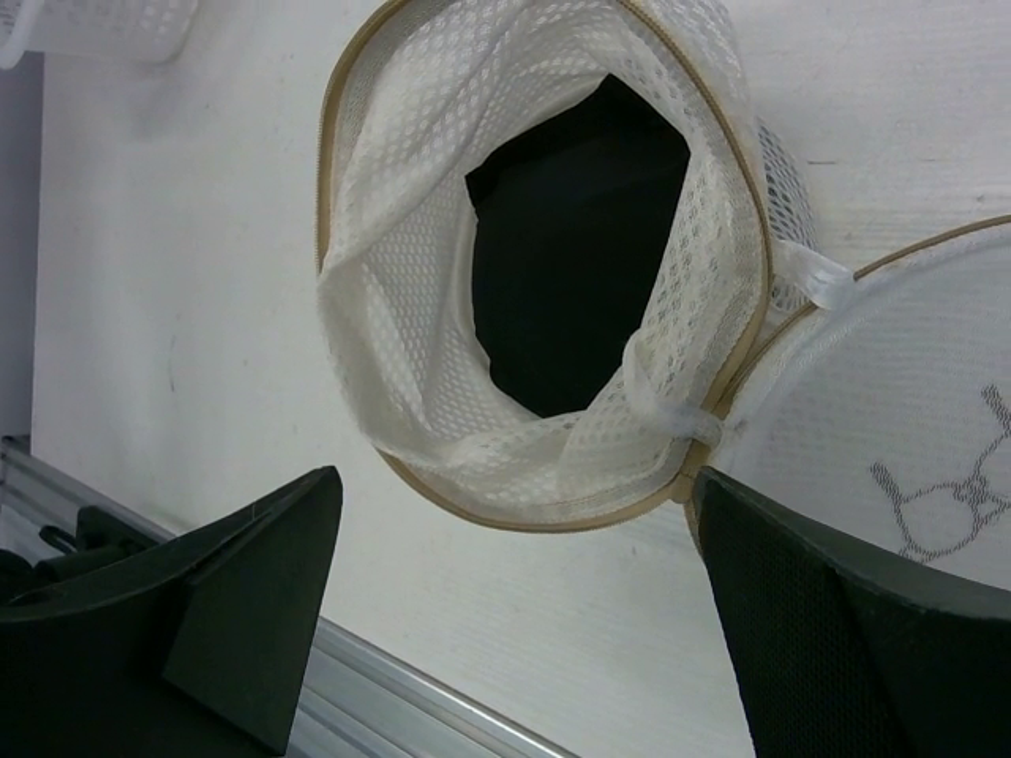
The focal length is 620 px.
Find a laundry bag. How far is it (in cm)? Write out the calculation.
Pixel: (439, 79)
Endpoints: (319, 265), (838, 265)
Apparent size = 838 - 319 = 519 px
Physical size ~ 15.7 cm
Distance from the camera = focal length * physical size / apparent size = 620 * 15.7 / 519 = 18.8 cm
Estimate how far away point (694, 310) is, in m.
0.17
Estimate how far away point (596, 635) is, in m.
0.28
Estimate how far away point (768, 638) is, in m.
0.10
